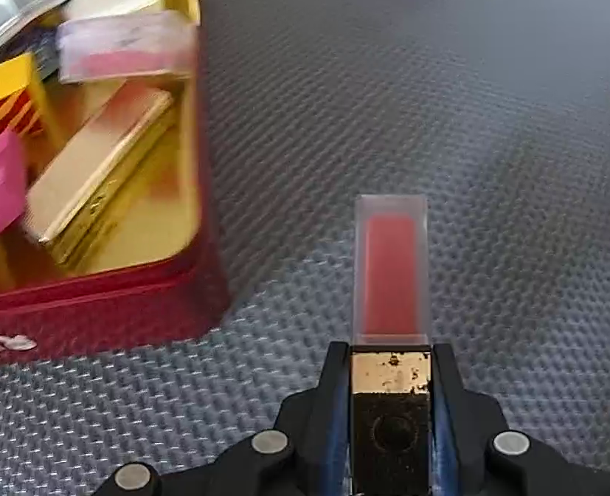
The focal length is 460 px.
pixel [467, 94] camera range (millimeters): 196
pixel [466, 17] camera depth (millimeters): 232
d(pixel [467, 94], pixel [386, 124]) (millimeters): 48
